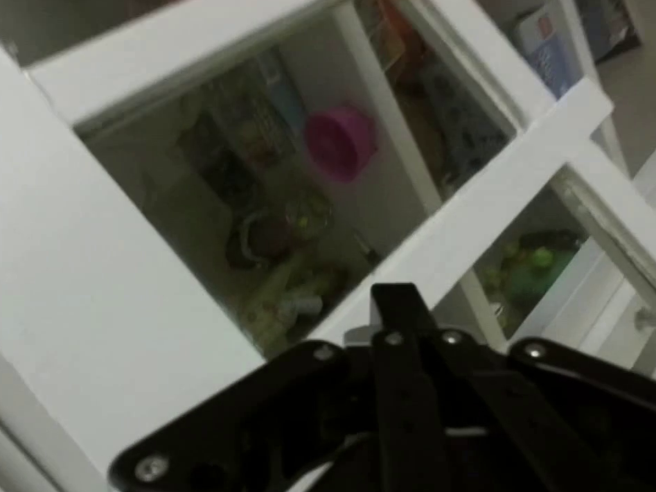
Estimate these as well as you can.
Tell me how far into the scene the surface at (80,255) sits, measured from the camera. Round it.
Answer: Roughly 15 centimeters from the viewpoint.
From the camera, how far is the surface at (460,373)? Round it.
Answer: Somewhere near 11 centimeters.
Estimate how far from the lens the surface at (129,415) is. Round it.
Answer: 14 centimeters.
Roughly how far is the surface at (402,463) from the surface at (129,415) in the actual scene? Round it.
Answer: approx 9 centimeters
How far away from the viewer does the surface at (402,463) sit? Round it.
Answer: I'd estimate 8 centimeters.
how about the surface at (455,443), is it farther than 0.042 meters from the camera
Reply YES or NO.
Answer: YES
